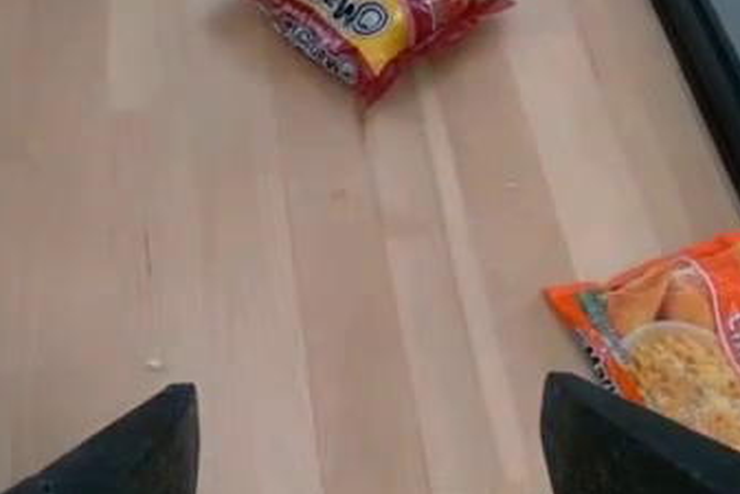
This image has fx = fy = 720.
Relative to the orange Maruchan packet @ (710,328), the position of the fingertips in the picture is lower.
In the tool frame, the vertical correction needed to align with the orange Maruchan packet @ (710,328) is 6.2cm down.
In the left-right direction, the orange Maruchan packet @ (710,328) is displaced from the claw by 17.3cm right.
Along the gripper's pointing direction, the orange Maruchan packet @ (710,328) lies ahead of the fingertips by 19.0cm.
